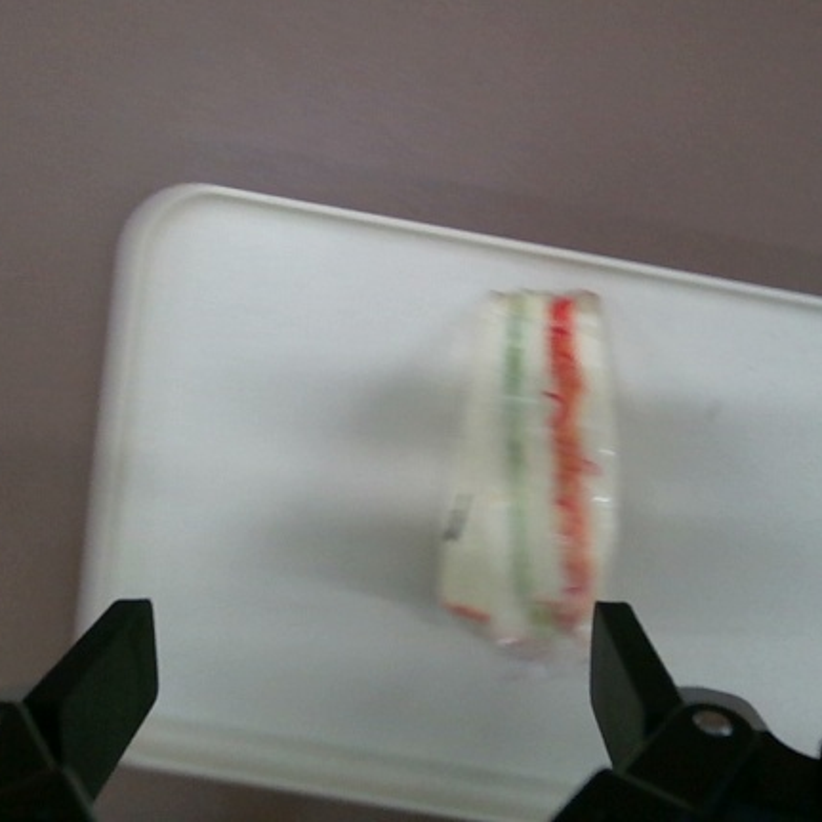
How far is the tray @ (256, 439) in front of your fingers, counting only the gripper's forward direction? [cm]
16.4
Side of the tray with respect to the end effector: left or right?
left
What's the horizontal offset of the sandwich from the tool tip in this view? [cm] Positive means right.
5.0
